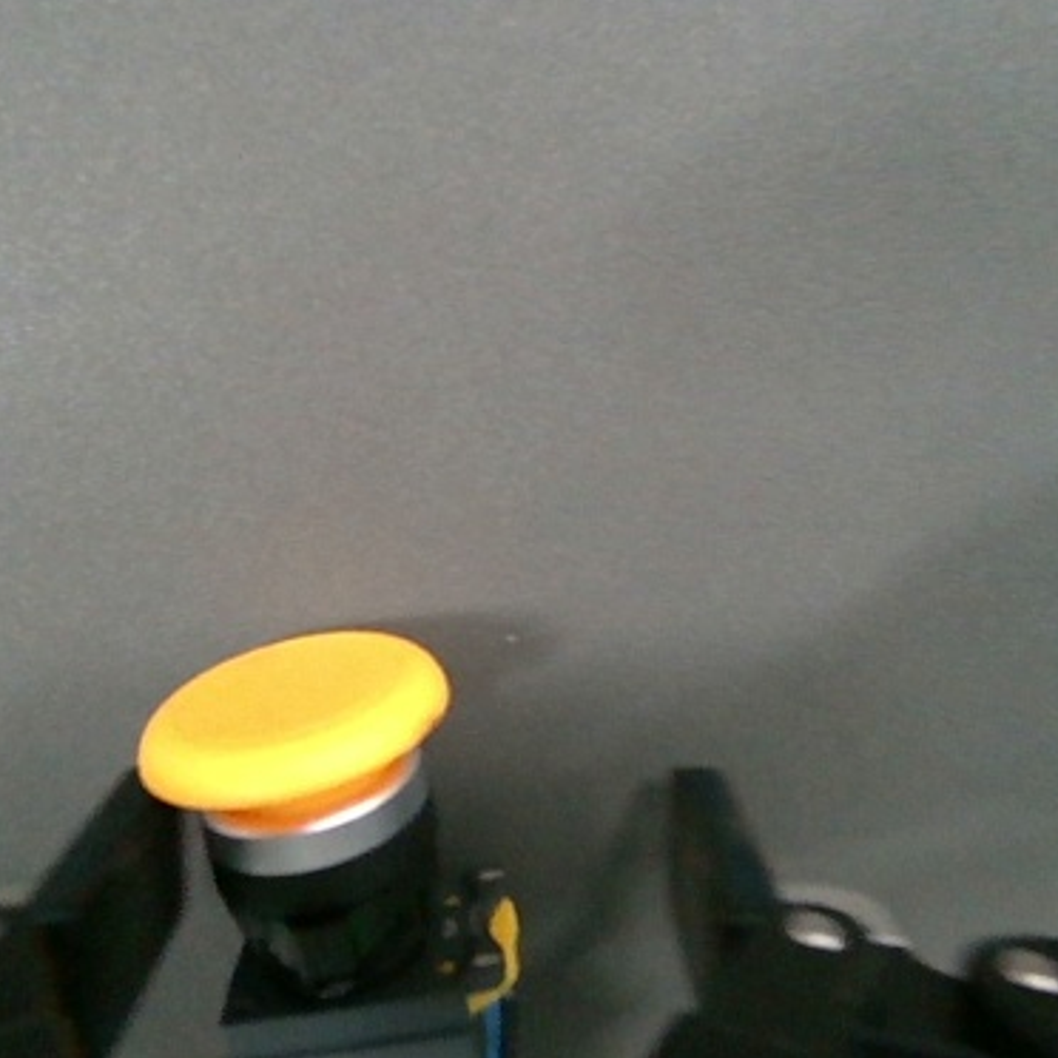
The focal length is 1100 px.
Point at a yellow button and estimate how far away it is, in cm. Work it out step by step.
Pixel: (300, 720)
Edges: (140, 775), (444, 680)
Apparent size = √((444 - 140)² + (775 - 680)²) = 318 px
Actual size ≈ 3.8 cm
Distance = focal length × actual size / apparent size = 1100 × 3.8 / 318 = 13.1 cm
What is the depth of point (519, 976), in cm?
16.5
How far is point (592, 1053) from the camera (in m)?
0.167
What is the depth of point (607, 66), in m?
0.146
